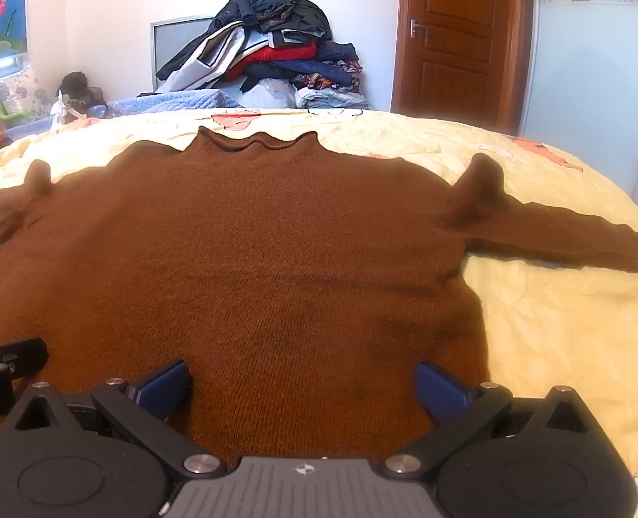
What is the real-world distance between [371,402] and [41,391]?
11.8cm

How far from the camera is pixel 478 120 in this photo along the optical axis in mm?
2322

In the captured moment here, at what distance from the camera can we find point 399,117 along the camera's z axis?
2.013ft

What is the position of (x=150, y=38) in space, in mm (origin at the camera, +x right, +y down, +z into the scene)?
(-1209, -1662, 1944)

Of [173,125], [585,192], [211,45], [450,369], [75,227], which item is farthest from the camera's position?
[211,45]

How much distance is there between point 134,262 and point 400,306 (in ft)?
0.55

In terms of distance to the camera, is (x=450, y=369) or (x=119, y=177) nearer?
(x=450, y=369)

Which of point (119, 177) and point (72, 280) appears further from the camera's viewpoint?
point (119, 177)

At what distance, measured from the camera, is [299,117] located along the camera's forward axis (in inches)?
22.52

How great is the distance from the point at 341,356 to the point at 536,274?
0.526 ft

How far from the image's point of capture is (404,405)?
0.422 feet

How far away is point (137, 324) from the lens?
16.1 centimetres

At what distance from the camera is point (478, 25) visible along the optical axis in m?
1.92

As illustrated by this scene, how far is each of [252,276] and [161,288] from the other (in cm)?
5.5

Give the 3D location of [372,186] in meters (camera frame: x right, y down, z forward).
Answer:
(0.050, -0.069, 0.320)

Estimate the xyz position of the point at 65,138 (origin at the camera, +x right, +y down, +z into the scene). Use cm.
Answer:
(-50.3, -25.5, 52.5)

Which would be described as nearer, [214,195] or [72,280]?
[72,280]

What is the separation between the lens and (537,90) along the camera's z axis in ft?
3.53

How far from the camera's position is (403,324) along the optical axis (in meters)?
0.17

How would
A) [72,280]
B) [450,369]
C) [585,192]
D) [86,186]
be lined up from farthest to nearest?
[585,192], [86,186], [72,280], [450,369]

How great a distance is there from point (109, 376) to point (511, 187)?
1.331 ft

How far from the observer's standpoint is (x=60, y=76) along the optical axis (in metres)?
1.83

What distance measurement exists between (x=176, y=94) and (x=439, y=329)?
3.318ft
